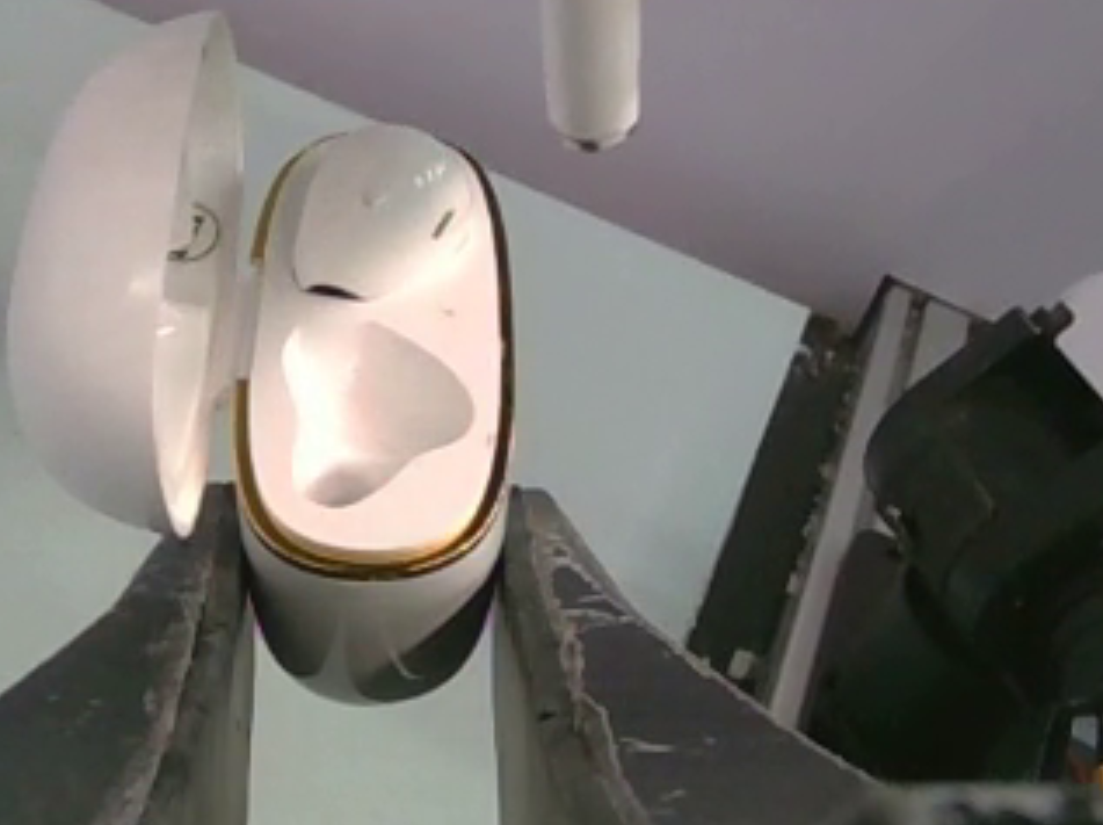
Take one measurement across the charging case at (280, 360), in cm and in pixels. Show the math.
Actual size: about 4.3 cm
Endpoints: (29, 215), (505, 490)
Size in the image = sqrt((505 - 29)^2 + (490 - 215)^2) = 550 px
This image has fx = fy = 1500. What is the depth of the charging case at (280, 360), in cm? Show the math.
Depth = focal length * actual size / size in the image = 1500 * 4.3 / 550 = 11.7 cm
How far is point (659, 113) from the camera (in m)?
0.749
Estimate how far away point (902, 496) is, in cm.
41.9
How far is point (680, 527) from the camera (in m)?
0.557
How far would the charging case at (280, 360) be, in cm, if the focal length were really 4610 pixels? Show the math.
Depth = focal length * actual size / size in the image = 4610 * 4.3 / 550 = 36.0 cm
